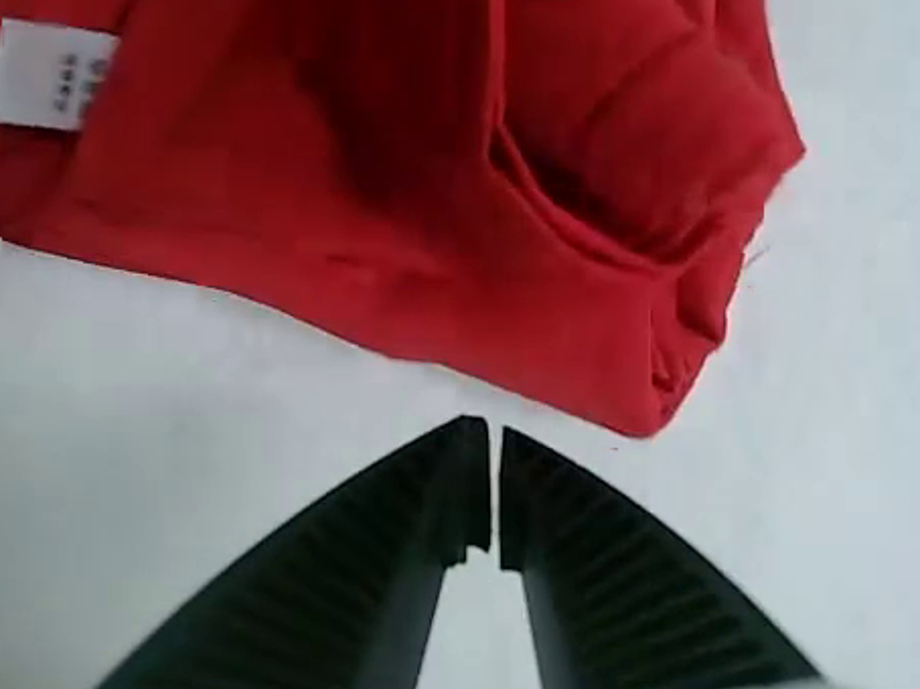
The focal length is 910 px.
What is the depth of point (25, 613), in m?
0.208
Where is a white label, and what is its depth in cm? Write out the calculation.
Pixel: (55, 78)
Edge pixels: (43, 129), (57, 24)
Span in the image = √((57 - 43)² + (129 - 24)²) = 106 px
Actual span ≈ 1.8 cm
Distance = focal length · actual span / span in the image = 910 · 1.8 / 106 = 15.5 cm
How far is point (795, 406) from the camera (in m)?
0.201
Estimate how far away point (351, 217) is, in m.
0.168
